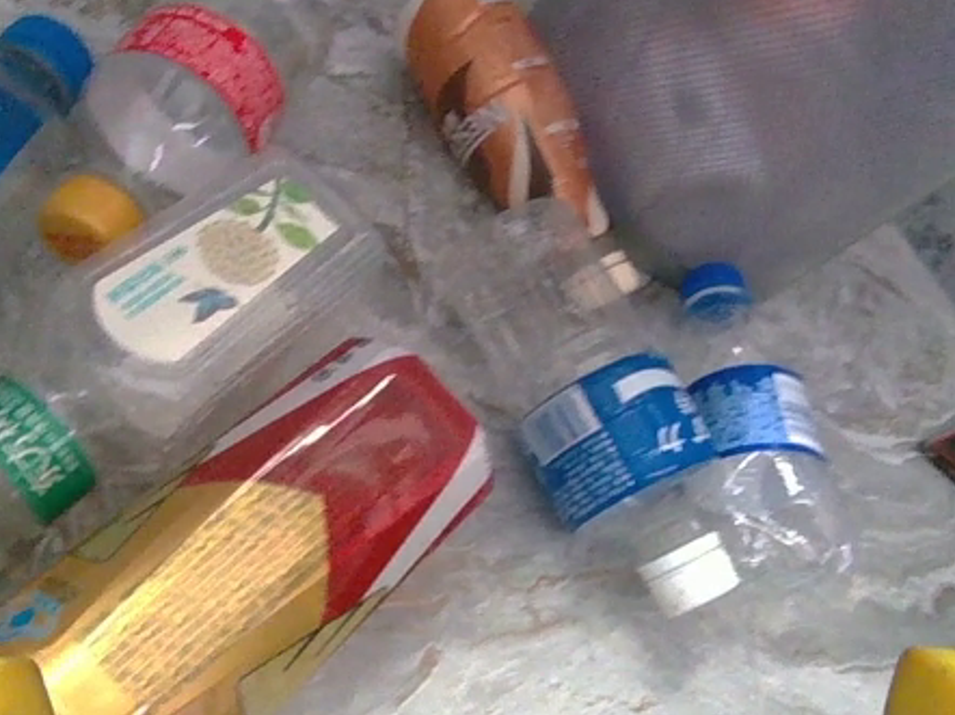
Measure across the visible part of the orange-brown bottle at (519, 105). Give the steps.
Actual size ≈ 5.9 cm
Edge pixels: (449, 146), (563, 80)
Apparent size = √((563 - 449)² + (146 - 80)²) = 132 px
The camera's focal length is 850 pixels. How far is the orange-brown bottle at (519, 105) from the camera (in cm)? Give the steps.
Distance = focal length · actual size / apparent size = 850 · 5.9 / 132 = 38.0 cm
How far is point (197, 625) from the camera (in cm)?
19.4
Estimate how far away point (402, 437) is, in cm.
23.9
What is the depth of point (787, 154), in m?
0.347
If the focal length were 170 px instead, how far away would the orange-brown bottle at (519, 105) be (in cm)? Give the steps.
Distance = focal length · actual size / apparent size = 170 · 5.9 / 132 = 7.6 cm
